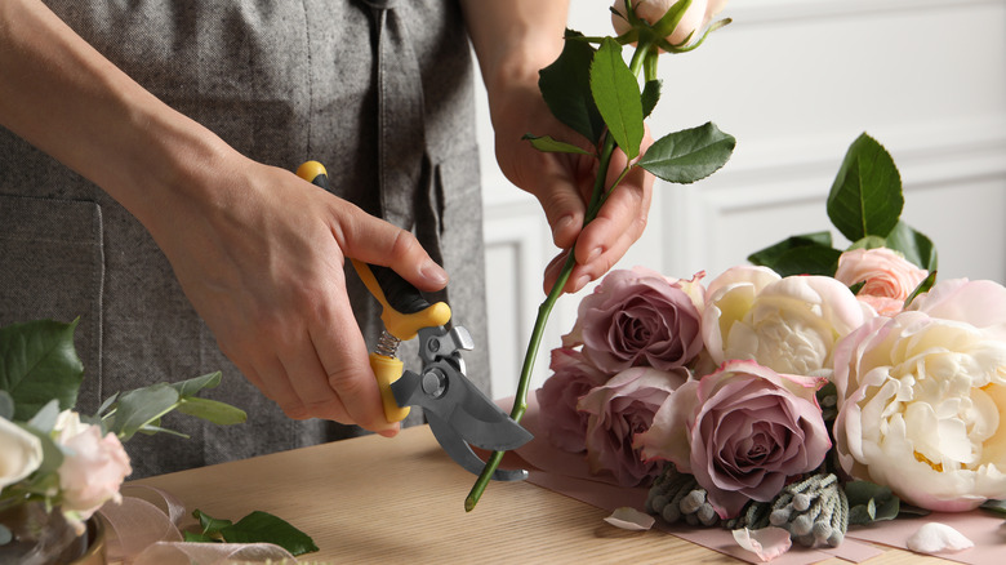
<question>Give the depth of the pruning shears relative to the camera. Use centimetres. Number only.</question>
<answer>79.9</answer>
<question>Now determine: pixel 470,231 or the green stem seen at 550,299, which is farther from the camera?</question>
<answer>pixel 470,231</answer>
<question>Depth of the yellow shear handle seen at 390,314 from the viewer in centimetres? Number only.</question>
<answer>82.1</answer>
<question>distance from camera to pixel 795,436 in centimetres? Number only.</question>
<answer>77.5</answer>
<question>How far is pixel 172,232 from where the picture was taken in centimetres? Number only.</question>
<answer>82.8</answer>
